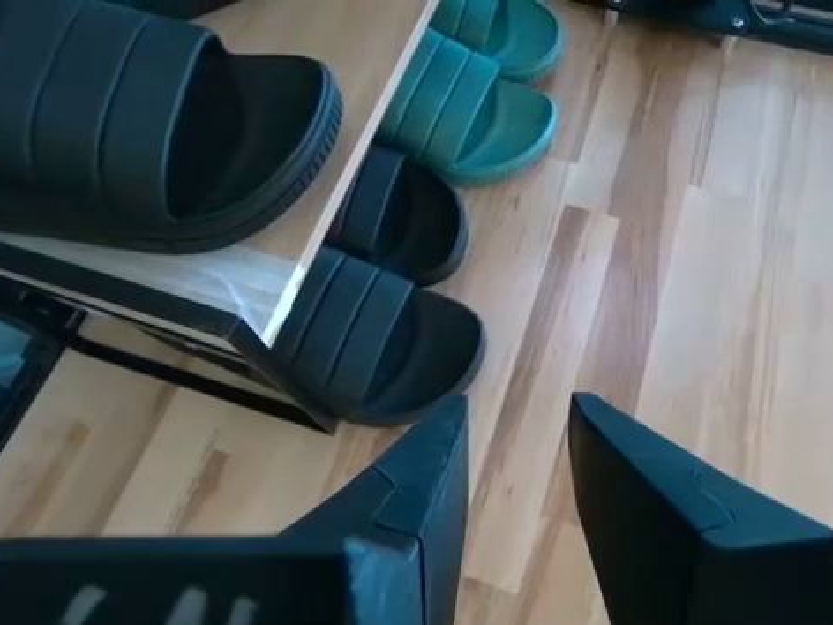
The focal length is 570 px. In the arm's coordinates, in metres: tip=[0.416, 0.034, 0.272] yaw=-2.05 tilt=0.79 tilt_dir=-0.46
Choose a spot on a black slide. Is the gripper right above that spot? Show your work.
Black slide: pixel (113, 135)
Where the gripper would land: (496, 534)
Error right in the image ≈ -0.158 m
Error up in the image ≈ 0.134 m
Image right, in the arm's axes = (cos(yaw), sin(yaw)) = (cos(-2.05), sin(-2.05)) = (-0.461, -0.887)
Image up, in the arm's axes = (-sin(yaw), cos(yaw)) = (0.887, -0.461)
Move = error right × image right + error up × image up = -0.158 × (-0.461, -0.887) + 0.134 × (0.887, -0.461) = (0.192, 0.078) m
Goal = tip + move = (0.416, 0.034) + (0.192, 0.078) = (0.608, 0.112) m
Distance to move = √(0.192² + 0.078²) = 0.207 m
Lined up (within 0.02 m)? 0.207 ≥ 0.02, so no
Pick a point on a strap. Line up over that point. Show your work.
Strap: pixel (376, 182)
Where the gripper would land: (496, 534)
Error right in the image ≈ -0.084 m
Error up in the image ≈ 0.228 m
Image right, in the arm's axes = (cos(yaw), sin(yaw)) = (cos(-2.05), sin(-2.05)) = (-0.461, -0.887)
Image up, in the arm's axes = (-sin(yaw), cos(yaw)) = (0.887, -0.461)
Move = error right × image right + error up × image up = -0.084 × (-0.461, -0.887) + 0.228 × (0.887, -0.461) = (0.241, -0.031) m
Goal = tip + move = (0.416, 0.034) + (0.241, -0.031) = (0.657, 0.003) m
Distance to move = √(0.241² + (-0.031)²) = 0.243 m
Lined up to begin with (within 0.02 m)? 0.243 ≥ 0.02, so no
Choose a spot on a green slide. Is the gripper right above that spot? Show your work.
Green slide: pixel (470, 120)
Where the gripper would land: (496, 534)
Error right in the image ≈ -0.017 m
Error up in the image ≈ 0.290 m
Image right, in the arm's axes = (cos(yaw), sin(yaw)) = (cos(-2.05), sin(-2.05)) = (-0.461, -0.887)
Image up, in the arm's axes = (-sin(yaw), cos(yaw)) = (0.887, -0.461)
Move = error right × image right + error up × image up = -0.017 × (-0.461, -0.887) + 0.290 × (0.887, -0.461) = (0.265, -0.119) m
Goal = tip + move = (0.416, 0.034) + (0.265, -0.119) = (0.681, -0.085) m
Distance to move = √(0.265² + (-0.119)²) = 0.290 m
Lined up (within 0.02 m)? 0.290 ≥ 0.02, so no
